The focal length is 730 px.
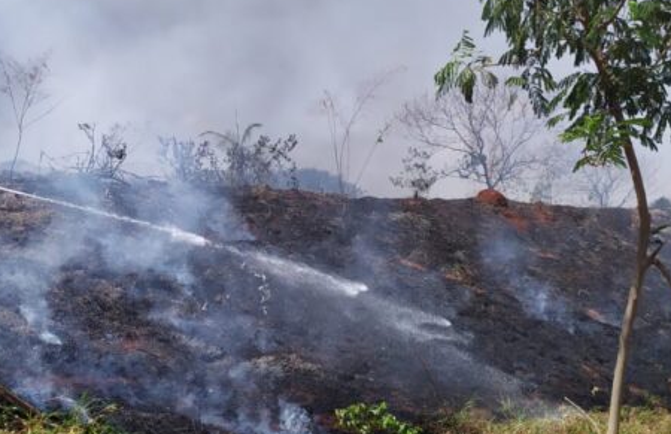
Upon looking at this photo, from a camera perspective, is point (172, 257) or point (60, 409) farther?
point (172, 257)

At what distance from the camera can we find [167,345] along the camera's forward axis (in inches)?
210

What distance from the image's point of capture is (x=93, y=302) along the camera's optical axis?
5.73 metres

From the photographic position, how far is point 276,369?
5257mm

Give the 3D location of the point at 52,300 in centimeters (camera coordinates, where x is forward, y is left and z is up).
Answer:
(559, 223, -66)

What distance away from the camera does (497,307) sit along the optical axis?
25.6 feet

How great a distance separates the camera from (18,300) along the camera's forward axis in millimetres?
5429

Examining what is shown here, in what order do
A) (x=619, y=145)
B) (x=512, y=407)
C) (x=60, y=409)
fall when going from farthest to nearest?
(x=512, y=407) > (x=60, y=409) > (x=619, y=145)

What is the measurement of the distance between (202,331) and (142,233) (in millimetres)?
2006

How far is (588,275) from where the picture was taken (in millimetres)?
9168

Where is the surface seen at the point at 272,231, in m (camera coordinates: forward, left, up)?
(8.34, 0.74, -0.17)

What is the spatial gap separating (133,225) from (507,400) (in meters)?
4.04

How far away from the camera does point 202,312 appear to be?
609 cm

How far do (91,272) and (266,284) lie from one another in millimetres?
1638

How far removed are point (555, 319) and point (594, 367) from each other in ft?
3.13

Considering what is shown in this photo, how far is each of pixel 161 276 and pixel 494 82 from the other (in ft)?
12.7

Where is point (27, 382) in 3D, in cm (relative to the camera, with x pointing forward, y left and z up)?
(430, 186, -100)

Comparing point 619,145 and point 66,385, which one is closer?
point 619,145

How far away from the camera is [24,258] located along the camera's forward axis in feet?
20.2

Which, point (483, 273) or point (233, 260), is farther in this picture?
point (483, 273)

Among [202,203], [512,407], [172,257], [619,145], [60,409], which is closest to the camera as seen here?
[619,145]

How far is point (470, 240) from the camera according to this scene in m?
9.30

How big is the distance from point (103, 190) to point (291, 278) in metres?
2.65
